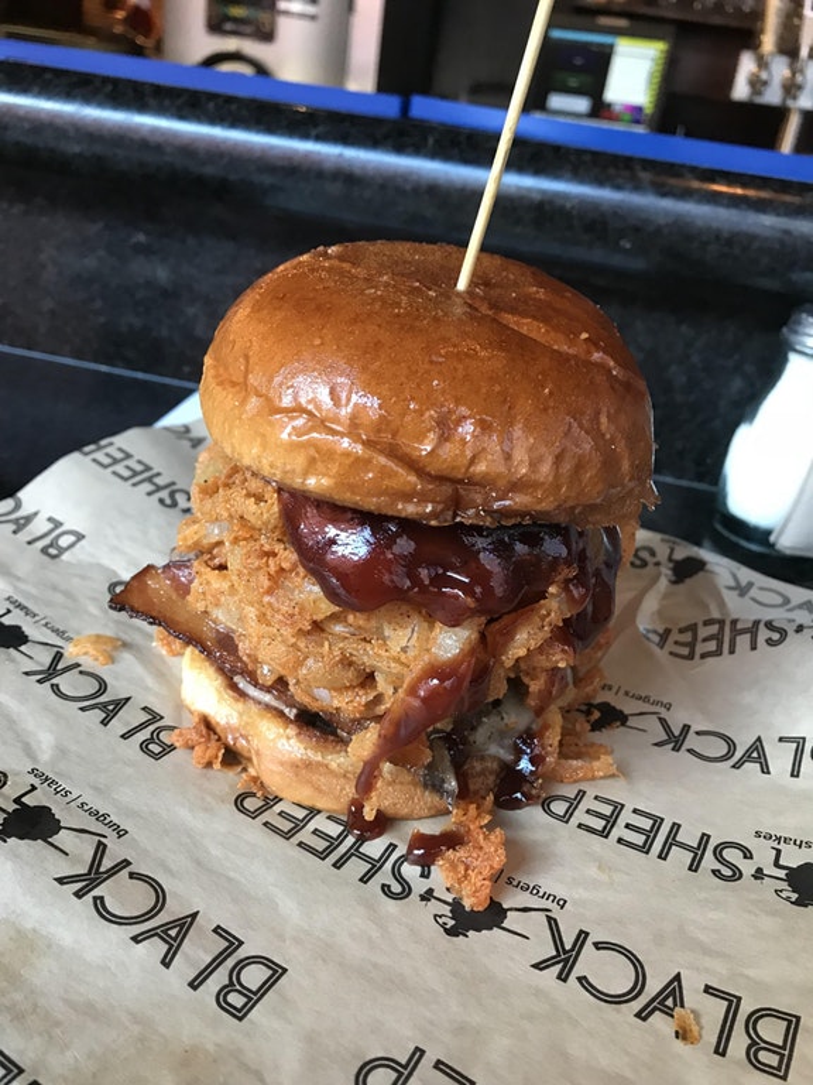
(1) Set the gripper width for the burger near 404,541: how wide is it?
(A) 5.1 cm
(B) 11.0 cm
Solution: B
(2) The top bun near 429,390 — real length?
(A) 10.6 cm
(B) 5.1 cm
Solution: A
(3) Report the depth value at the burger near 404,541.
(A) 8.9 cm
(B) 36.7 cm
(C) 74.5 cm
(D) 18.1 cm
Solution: B
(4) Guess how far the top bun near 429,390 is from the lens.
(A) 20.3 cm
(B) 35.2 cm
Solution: B
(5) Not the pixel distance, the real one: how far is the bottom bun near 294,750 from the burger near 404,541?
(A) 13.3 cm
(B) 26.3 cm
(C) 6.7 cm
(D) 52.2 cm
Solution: C
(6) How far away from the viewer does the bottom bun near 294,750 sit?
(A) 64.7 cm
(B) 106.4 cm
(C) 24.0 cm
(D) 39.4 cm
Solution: D
